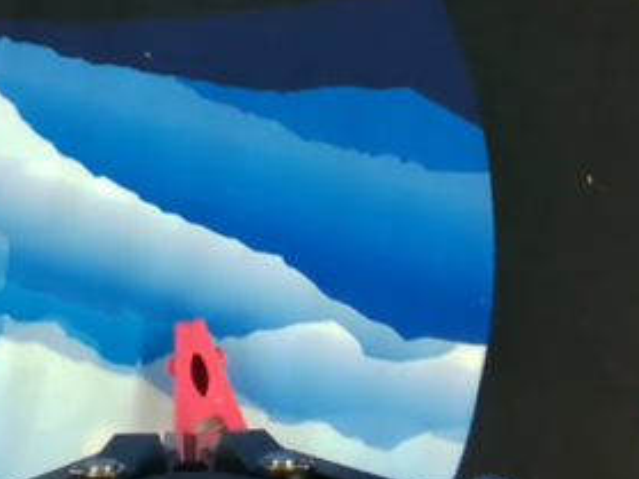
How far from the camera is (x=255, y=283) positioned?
0.305 metres

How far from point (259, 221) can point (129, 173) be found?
1.64 inches

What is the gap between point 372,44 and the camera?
12.59 inches

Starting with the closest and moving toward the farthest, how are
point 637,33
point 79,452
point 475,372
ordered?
point 79,452 < point 475,372 < point 637,33

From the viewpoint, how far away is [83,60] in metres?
0.305

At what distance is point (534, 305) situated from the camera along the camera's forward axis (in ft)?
1.041

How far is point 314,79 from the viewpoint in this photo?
0.316 m

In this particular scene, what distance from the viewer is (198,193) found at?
30.6 centimetres

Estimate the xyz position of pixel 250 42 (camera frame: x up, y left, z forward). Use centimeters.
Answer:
(6.0, 2.1, 31.4)

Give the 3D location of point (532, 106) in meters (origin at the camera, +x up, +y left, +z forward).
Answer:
(0.041, -0.065, 0.325)

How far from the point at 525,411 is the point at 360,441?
49mm

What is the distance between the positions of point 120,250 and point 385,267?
0.259ft

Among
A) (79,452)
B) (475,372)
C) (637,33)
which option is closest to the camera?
(79,452)

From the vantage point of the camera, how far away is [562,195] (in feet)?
1.059

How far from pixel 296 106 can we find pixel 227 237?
0.045 metres

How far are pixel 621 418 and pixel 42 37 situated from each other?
205 millimetres

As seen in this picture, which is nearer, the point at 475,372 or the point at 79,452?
the point at 79,452

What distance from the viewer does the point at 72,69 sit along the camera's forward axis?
30.4 cm

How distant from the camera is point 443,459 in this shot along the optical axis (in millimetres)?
308

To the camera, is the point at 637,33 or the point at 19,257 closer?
the point at 19,257

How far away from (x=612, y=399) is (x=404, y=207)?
0.267 feet

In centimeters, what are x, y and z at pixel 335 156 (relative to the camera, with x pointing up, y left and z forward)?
(2.5, -0.5, 31.4)

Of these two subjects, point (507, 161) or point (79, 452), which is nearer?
point (79, 452)
